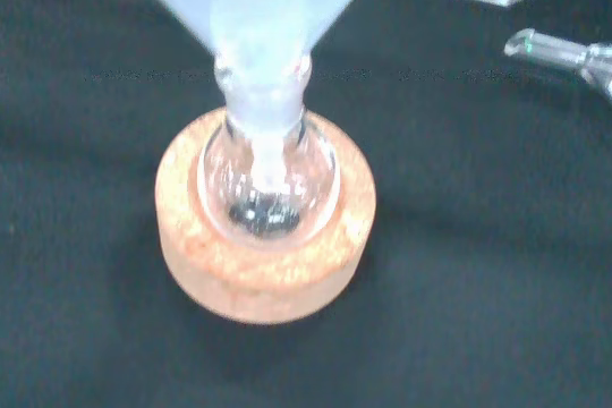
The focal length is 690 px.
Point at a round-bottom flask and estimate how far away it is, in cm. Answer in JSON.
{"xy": [268, 178], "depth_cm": 22.6}
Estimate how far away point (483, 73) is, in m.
0.328
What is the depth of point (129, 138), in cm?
28.3
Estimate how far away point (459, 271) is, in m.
0.271
